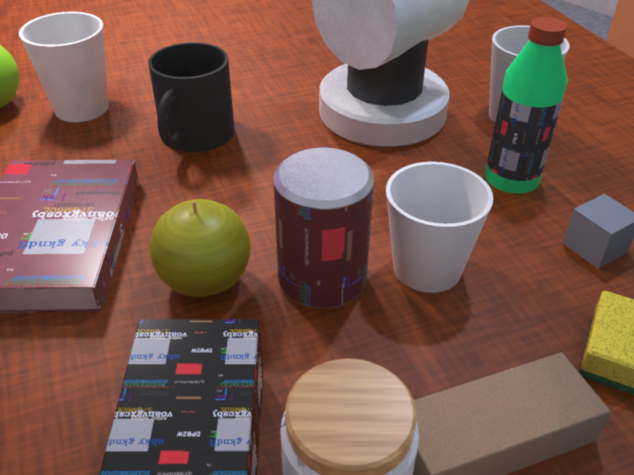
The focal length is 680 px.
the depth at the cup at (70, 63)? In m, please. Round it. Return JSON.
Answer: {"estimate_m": 0.70}
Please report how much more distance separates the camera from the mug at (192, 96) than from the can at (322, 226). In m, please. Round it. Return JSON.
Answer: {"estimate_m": 0.19}
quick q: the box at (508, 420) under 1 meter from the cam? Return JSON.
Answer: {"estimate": true}
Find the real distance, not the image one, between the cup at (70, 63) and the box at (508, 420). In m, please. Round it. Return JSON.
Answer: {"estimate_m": 0.55}
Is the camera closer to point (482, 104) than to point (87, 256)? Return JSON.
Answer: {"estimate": false}
